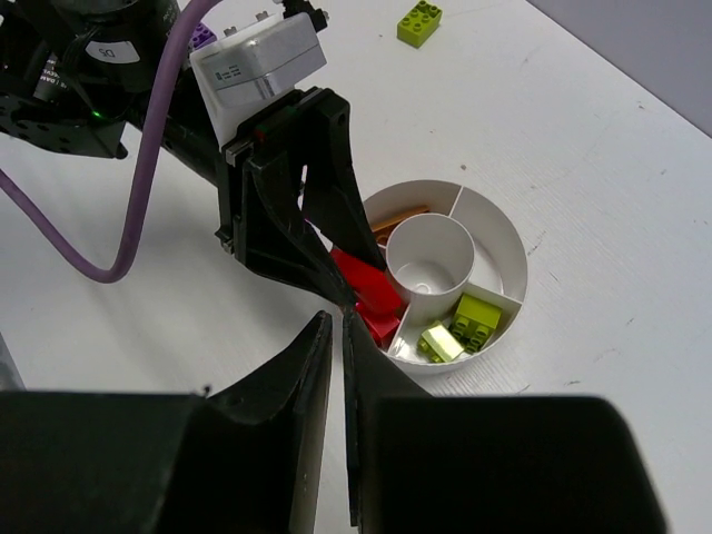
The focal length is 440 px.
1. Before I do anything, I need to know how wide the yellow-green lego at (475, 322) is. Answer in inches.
around 1.2 inches
